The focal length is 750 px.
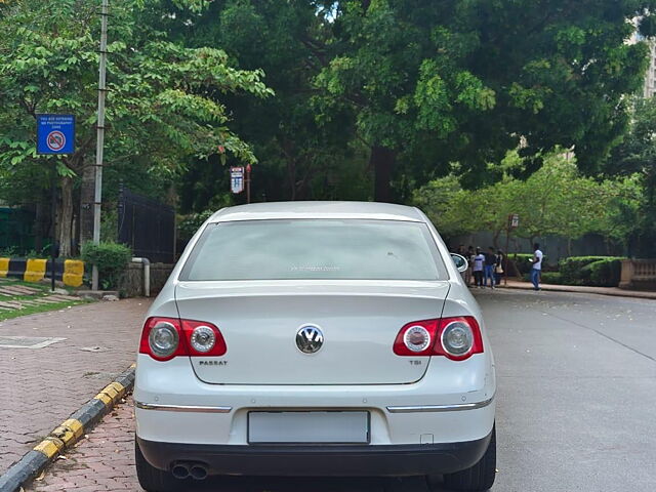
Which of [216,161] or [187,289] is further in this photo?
[216,161]

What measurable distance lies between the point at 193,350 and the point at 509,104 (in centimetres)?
1405

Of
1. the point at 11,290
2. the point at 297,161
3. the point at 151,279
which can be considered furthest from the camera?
the point at 297,161

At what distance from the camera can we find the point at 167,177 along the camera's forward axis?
1073 inches

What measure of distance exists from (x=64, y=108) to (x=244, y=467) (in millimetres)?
13444

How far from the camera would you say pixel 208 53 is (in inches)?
629

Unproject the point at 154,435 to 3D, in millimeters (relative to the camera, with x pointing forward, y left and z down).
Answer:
(3498, 813, 885)

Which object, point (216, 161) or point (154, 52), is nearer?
point (154, 52)

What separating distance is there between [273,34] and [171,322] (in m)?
16.1

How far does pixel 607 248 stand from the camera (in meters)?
46.4

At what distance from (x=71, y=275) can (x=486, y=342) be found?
12.5 metres

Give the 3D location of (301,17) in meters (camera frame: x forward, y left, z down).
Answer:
(19.17, 0.67, -5.85)

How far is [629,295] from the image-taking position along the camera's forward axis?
24359mm

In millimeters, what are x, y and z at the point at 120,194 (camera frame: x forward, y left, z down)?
(15656, 4350, -1085)

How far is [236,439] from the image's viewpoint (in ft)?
11.2

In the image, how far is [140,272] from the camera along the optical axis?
52.0 ft

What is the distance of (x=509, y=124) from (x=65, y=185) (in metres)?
10.7

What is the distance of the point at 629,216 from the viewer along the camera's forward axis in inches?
1099

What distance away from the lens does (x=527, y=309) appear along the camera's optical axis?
16.3 m

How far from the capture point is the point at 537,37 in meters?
16.7

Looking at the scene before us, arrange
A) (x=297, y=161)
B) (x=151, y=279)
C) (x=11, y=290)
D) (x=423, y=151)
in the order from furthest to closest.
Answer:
1. (x=297, y=161)
2. (x=423, y=151)
3. (x=151, y=279)
4. (x=11, y=290)

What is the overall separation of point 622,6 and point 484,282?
55.5 feet

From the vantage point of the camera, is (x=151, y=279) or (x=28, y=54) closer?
(x=28, y=54)
